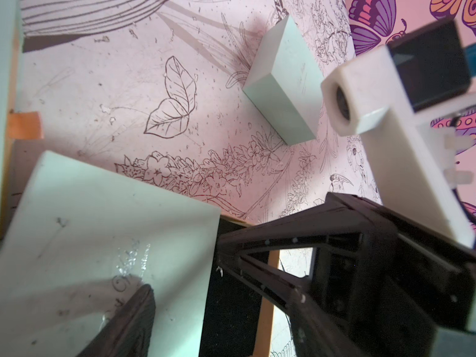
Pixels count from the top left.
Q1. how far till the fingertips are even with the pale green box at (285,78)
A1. 158 millimetres.

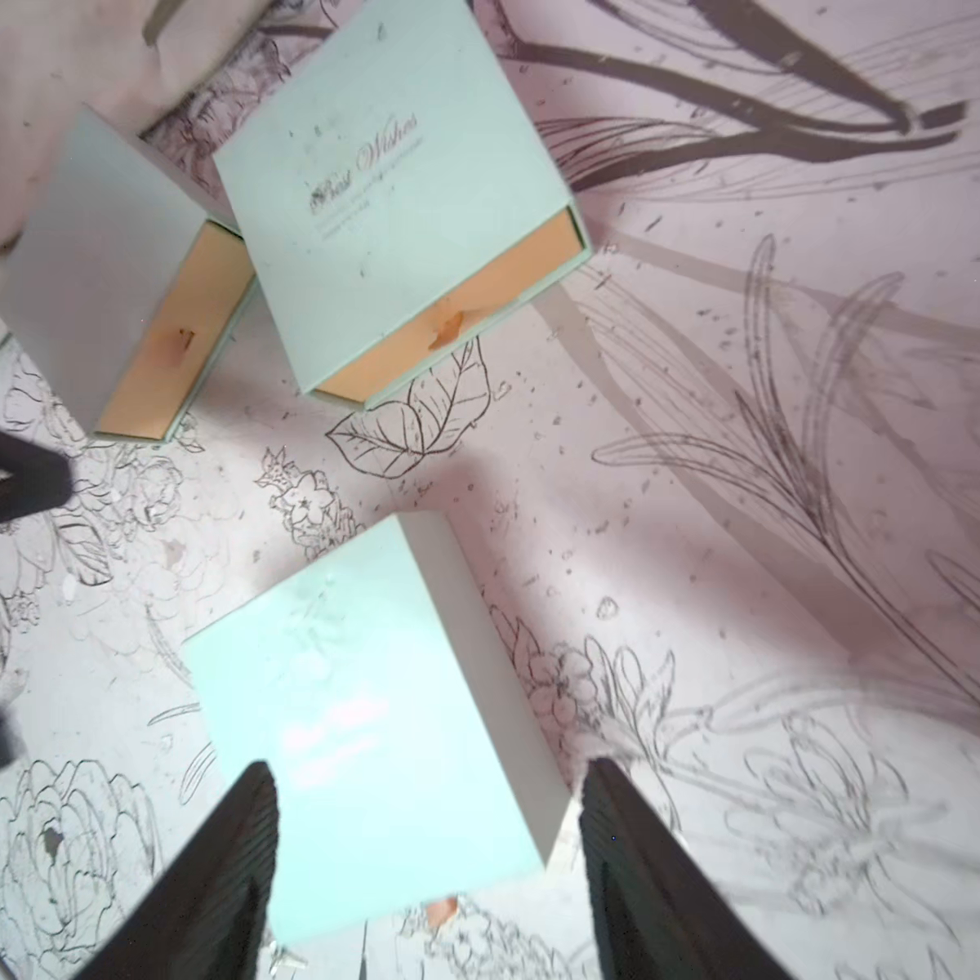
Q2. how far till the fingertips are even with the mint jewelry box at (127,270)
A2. 150 millimetres.

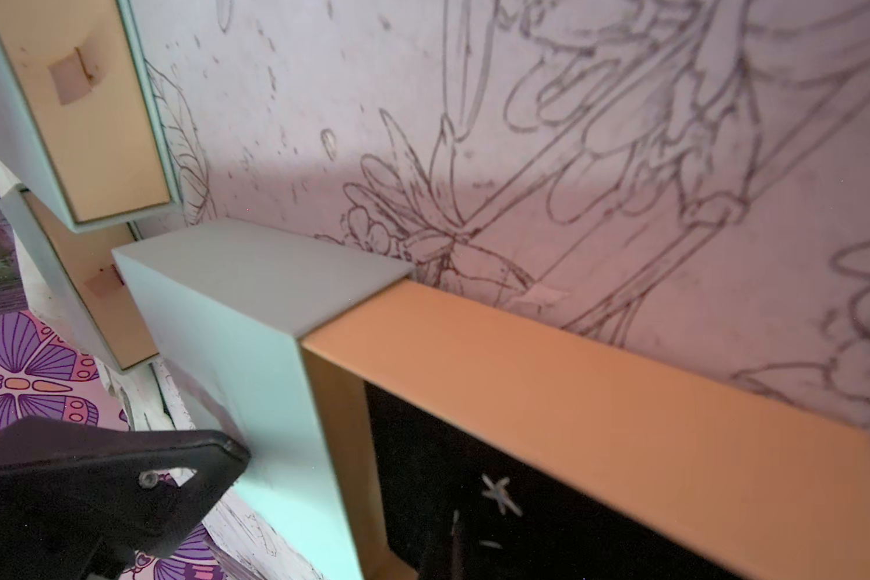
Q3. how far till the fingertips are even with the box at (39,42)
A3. 69 millimetres.

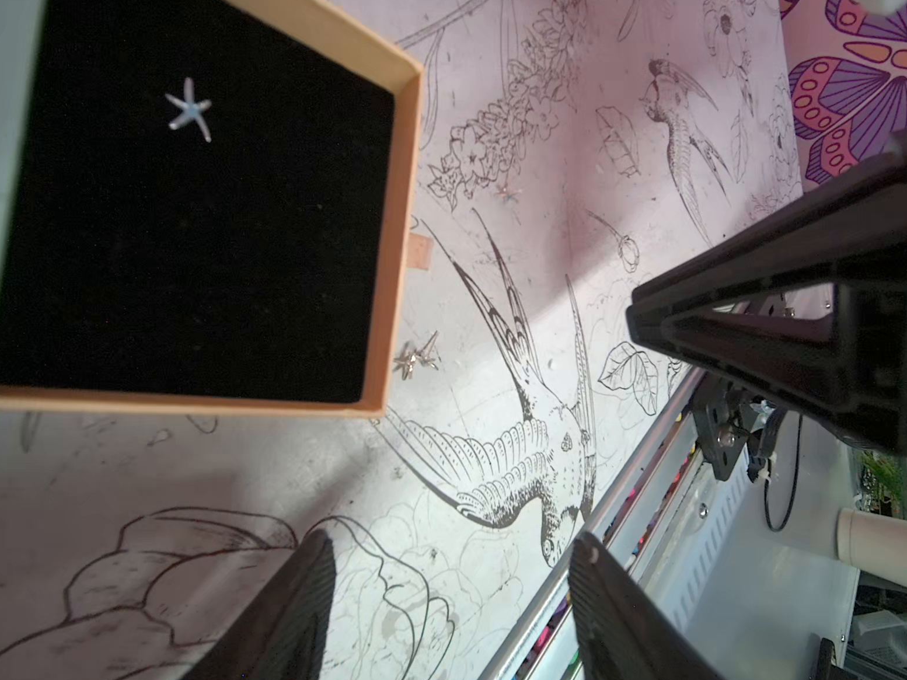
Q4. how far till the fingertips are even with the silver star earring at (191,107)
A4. 32 millimetres.

